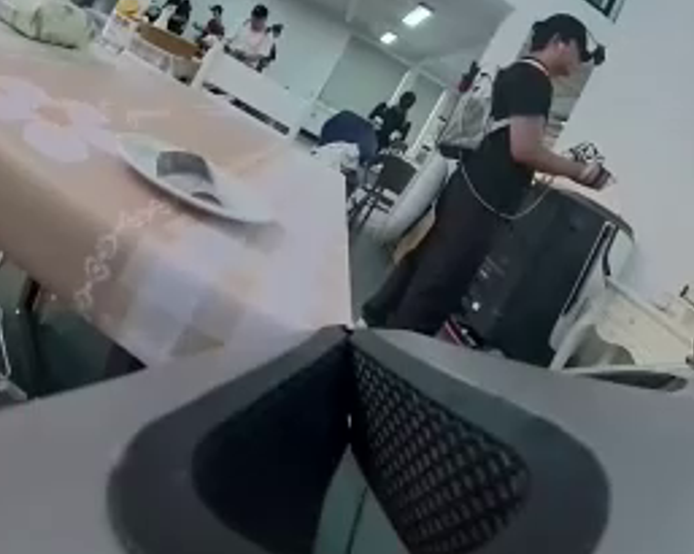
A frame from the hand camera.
How far is the spot at (14, 122) located from the spot at (17, 341)?
a) 43 centimeters b) 21 centimeters c) 177 centimeters d) 87 centimeters
d) 87 centimeters
distance camera the spot at (287, 214)
a) 190 centimeters b) 96 centimeters c) 24 centimeters d) 48 centimeters
d) 48 centimeters
How much more depth does the spot at (17, 341) have than the spot at (76, 209)?
a) 40 centimeters b) 25 centimeters c) 64 centimeters d) 102 centimeters
c) 64 centimeters
